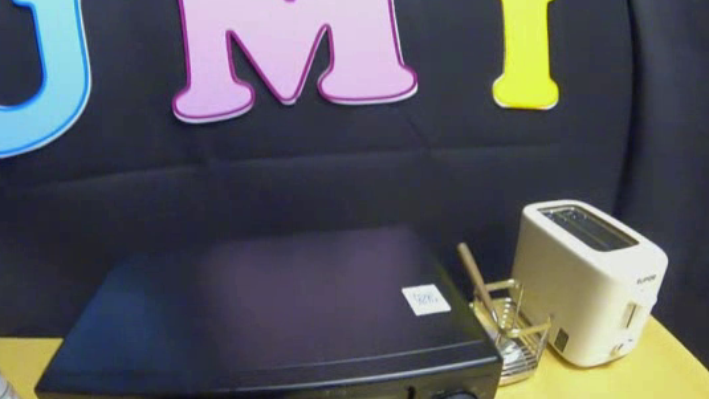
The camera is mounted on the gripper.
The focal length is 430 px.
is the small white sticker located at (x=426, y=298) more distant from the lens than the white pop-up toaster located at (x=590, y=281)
nope
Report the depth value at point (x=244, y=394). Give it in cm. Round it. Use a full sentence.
Measured from the camera, point (x=244, y=394) is 22 centimeters away.
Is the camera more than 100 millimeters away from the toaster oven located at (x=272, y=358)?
yep
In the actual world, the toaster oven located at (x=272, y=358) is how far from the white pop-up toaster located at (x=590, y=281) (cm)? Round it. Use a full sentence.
The vector from the toaster oven located at (x=272, y=358) to the white pop-up toaster located at (x=590, y=281) has a length of 36 centimeters.
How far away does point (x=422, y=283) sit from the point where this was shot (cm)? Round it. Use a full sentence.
The distance from the camera to point (x=422, y=283) is 34 centimeters.
